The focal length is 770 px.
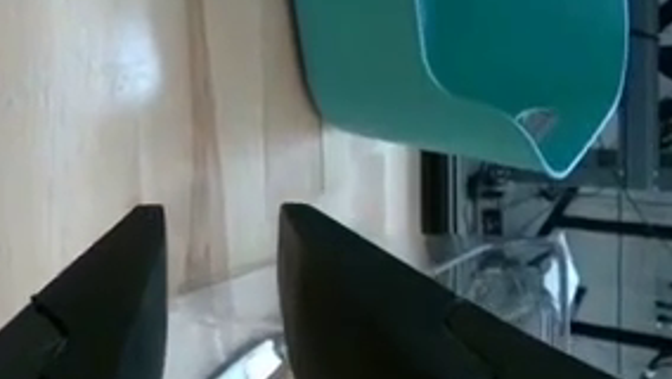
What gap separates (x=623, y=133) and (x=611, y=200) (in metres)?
0.850

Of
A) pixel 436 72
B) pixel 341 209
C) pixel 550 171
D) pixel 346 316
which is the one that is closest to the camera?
pixel 346 316

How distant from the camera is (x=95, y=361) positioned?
62mm

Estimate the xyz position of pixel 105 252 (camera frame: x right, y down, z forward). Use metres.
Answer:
(-0.026, 0.007, 0.086)

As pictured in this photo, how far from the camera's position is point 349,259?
9.0 cm

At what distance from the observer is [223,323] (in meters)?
0.364

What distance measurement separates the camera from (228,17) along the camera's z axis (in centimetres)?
35.2

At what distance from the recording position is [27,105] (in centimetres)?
25.4

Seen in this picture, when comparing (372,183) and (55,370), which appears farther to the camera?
(372,183)

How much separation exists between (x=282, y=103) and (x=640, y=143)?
9.550 feet

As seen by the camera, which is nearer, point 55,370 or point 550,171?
point 55,370

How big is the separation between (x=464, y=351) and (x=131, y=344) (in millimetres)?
28

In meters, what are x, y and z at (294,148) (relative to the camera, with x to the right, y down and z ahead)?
(-0.023, -0.022, 0.409)

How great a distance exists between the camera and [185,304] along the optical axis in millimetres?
339

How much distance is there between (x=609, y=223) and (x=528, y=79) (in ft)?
11.610

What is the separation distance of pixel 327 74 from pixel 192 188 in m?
0.099

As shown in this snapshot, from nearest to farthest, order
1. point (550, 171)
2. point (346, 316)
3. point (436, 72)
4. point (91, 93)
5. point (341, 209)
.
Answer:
point (346, 316)
point (91, 93)
point (550, 171)
point (341, 209)
point (436, 72)

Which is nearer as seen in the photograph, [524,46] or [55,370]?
[55,370]

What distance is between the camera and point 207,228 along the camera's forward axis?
349 millimetres

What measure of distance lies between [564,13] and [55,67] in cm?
32.3

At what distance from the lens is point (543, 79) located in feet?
1.601

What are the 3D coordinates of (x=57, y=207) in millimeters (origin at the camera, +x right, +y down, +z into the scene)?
(-102, 7, 271)

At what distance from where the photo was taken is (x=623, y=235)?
3865mm
